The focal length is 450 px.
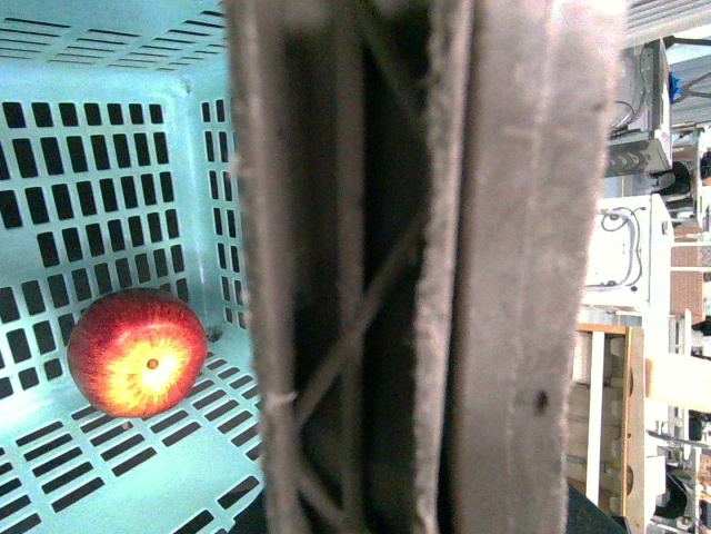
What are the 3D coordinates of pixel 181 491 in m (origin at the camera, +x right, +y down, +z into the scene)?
(-0.092, 0.116, 0.234)

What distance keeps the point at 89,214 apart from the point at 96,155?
3.6cm

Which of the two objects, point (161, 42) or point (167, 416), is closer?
point (161, 42)

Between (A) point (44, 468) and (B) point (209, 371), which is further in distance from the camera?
(B) point (209, 371)

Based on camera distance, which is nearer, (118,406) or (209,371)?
(118,406)

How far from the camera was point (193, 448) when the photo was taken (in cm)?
25.9

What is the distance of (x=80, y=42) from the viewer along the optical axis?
8.09 inches

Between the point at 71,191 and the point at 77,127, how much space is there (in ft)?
0.123

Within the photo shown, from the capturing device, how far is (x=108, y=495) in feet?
0.748

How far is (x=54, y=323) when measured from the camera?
27.0 centimetres

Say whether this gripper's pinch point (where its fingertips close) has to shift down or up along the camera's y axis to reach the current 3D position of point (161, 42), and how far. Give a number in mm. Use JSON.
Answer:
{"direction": "up", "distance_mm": 136}

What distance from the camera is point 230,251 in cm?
33.0

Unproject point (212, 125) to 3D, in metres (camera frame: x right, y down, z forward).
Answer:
(-0.098, -0.101, 0.304)

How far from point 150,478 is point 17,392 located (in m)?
0.108

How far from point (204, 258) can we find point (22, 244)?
0.113 m

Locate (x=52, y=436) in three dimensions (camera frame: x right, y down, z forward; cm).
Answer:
(-18.0, 9.8, 26.1)

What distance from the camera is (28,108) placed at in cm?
23.8

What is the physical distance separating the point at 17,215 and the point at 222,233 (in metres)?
0.122

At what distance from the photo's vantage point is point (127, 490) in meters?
0.232

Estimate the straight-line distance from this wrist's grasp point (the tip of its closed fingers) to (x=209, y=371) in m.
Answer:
0.251

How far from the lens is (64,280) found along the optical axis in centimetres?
26.9

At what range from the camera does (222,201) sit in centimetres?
31.9

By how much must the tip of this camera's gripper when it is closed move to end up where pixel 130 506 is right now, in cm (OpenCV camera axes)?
(-12.3, 9.8, 12.2)

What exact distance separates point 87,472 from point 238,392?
9.8 centimetres
